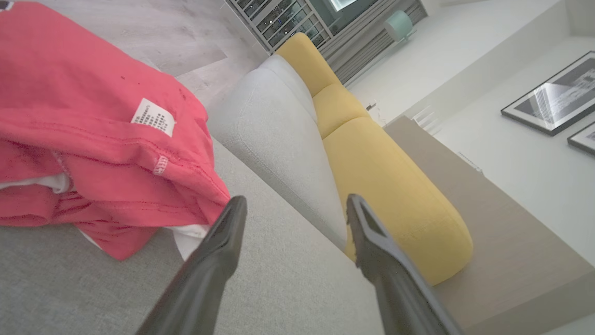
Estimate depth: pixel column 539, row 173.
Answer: Close to 1.229 meters.
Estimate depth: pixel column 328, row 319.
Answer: Close to 0.368 meters.
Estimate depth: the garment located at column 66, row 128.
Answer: Close to 0.149 meters.
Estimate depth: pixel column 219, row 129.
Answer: Close to 0.682 meters.
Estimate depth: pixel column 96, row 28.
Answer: Close to 0.998 meters.
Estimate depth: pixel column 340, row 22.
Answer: Close to 3.689 meters.
